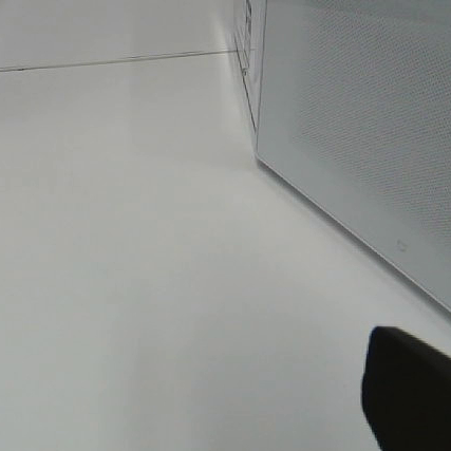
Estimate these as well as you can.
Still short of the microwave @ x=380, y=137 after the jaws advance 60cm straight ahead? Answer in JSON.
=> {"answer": false}
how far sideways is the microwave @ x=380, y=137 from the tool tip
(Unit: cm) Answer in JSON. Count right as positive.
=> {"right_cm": 16.5}
